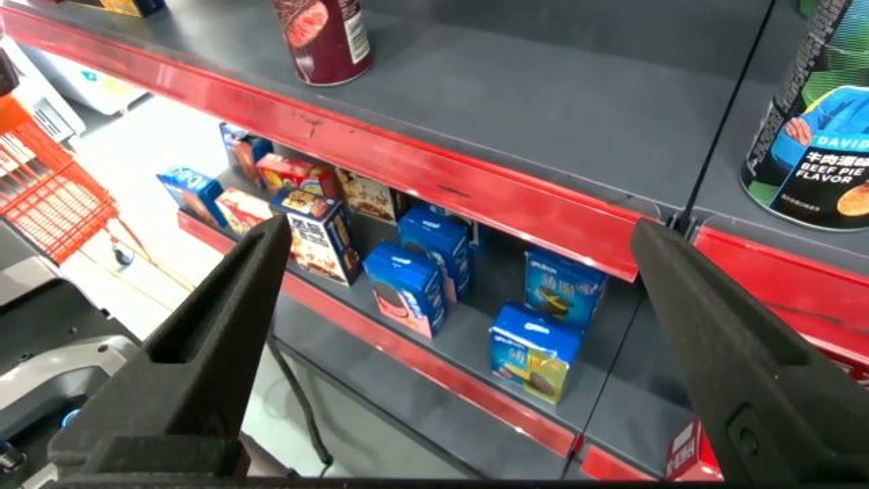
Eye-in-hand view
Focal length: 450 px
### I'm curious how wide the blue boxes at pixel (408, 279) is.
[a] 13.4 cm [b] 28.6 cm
a

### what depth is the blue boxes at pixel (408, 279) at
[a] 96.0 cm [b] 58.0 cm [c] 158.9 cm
b

